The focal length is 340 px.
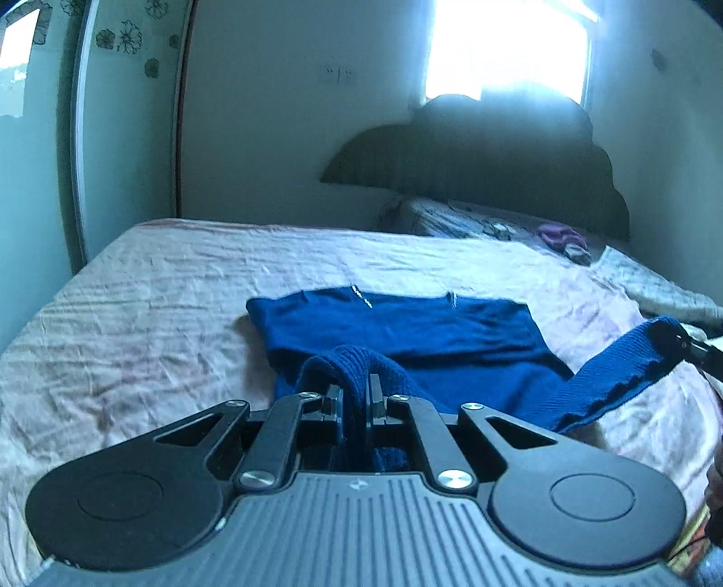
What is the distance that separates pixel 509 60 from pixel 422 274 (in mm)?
1541

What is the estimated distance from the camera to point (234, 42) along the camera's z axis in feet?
3.692

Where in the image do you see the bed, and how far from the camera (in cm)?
(136,316), 40.6 cm

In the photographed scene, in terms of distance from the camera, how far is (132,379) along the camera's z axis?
0.307m

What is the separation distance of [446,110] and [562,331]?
50.57 inches

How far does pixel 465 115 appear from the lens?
139.0cm

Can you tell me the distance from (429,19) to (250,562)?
182.0 centimetres

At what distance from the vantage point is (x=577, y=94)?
138.4 centimetres

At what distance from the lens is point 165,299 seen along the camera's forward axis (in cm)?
45.5

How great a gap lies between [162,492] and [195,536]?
14mm

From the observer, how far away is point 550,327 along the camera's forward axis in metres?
0.534

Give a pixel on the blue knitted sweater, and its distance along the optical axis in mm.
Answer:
(407, 334), 452 mm

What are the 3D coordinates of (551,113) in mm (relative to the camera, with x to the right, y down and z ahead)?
(1054, -1027, 1377)

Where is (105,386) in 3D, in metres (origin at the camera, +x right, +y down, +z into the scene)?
(-0.273, 0.091, 0.287)

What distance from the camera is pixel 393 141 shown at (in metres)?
1.439

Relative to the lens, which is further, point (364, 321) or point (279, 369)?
point (364, 321)

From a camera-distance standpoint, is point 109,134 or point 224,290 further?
point 109,134

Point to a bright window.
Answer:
(506, 50)

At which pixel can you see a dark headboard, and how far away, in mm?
(475, 172), 1536 mm

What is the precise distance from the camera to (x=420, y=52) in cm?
123.9
